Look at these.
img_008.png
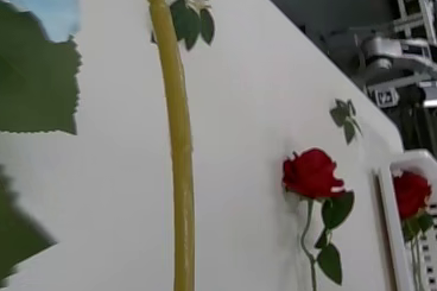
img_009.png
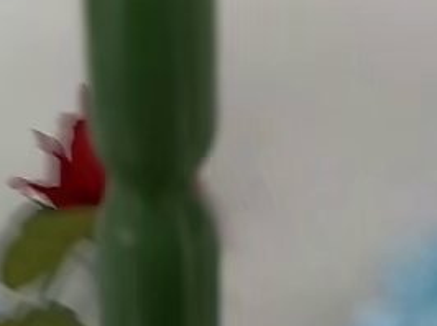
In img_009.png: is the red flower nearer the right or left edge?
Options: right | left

left

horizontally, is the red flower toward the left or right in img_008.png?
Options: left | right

right

